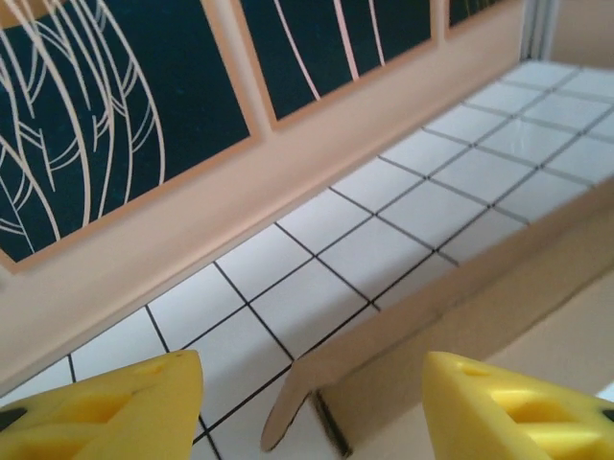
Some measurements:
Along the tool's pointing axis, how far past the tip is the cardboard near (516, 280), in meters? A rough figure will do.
0.08

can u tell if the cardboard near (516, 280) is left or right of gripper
right

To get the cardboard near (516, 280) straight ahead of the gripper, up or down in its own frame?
down

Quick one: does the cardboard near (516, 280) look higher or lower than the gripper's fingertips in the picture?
higher

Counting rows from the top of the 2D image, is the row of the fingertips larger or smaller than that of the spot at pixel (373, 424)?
smaller

